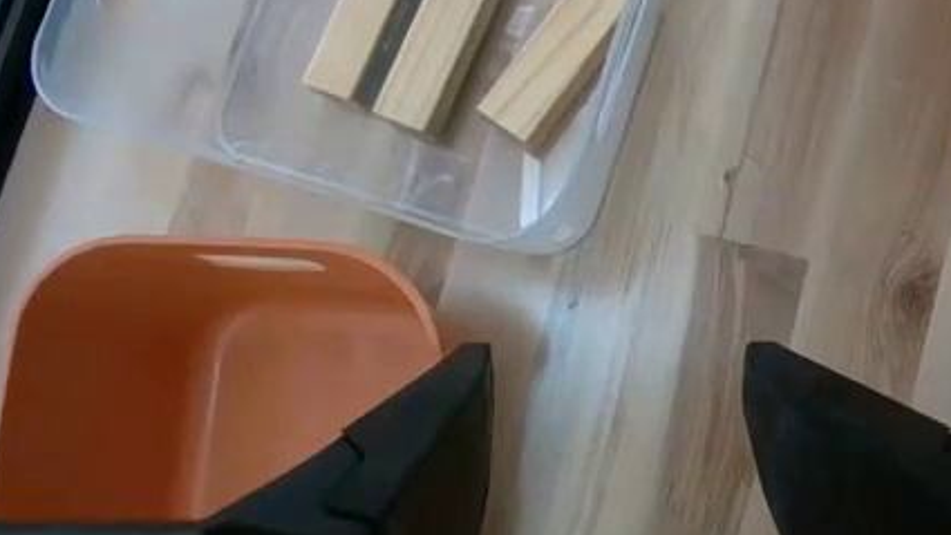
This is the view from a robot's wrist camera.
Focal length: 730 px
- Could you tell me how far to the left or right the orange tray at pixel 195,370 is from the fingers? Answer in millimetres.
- Around 155 millimetres left.
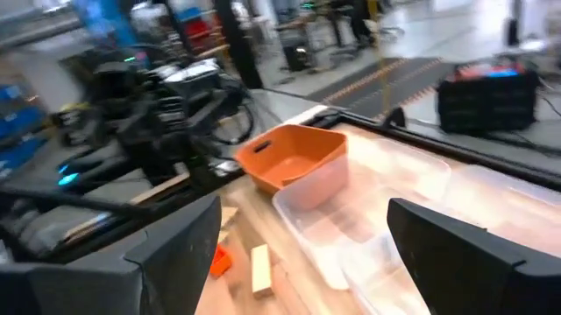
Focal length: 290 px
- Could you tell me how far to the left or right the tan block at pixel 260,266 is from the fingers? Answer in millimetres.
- Around 43 millimetres left.
